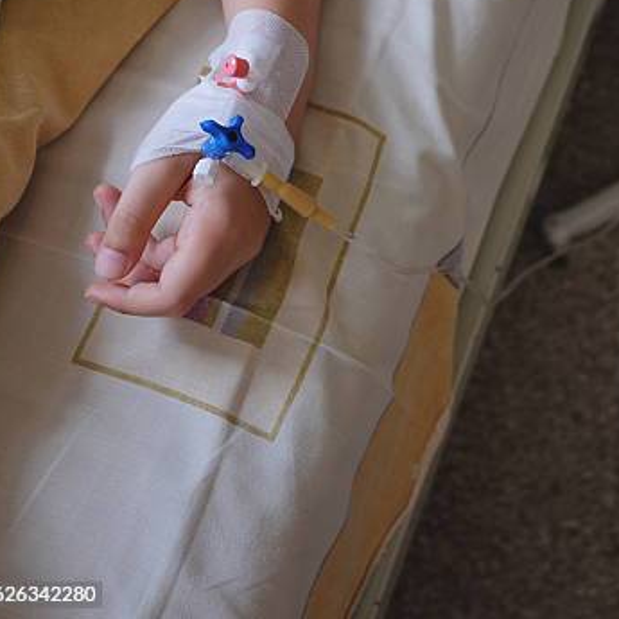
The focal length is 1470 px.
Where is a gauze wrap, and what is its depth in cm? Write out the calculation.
Position in the image: (241, 95)
Endpoints: (133, 169), (295, 29)
Size in pixels = √((295 - 133)² + (169 - 29)²) = 214 px
Physical size ≈ 13.5 cm
Distance from the camera = focal length × physical size / size in pixels = 1470 × 13.5 / 214 = 92.7 cm
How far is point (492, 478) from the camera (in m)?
1.365
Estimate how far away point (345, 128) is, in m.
0.969
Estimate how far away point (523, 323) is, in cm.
141.8
